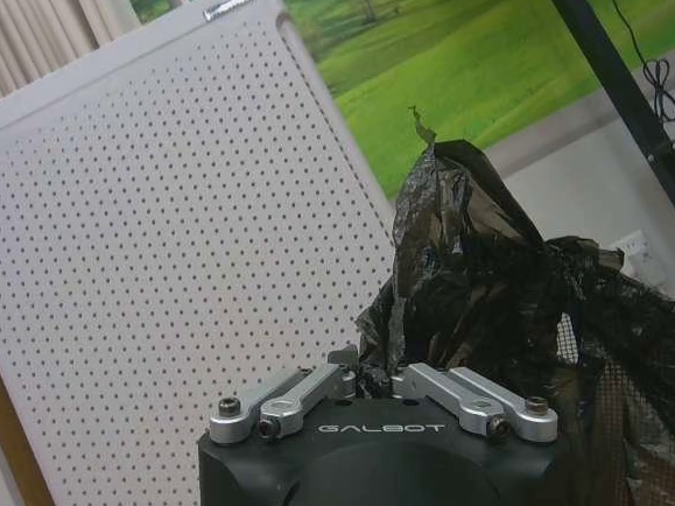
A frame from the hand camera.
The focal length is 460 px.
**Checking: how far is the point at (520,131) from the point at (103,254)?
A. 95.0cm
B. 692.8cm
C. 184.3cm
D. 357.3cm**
A

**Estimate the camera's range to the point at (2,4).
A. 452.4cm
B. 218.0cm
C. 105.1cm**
C

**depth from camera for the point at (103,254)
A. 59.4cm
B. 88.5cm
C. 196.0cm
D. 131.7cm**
A

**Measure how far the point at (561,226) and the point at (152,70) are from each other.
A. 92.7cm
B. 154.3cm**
A

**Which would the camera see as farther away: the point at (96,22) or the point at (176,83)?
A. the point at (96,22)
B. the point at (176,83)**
A

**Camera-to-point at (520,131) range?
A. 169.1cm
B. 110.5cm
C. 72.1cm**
B

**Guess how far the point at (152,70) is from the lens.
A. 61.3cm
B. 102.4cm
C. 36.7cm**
A

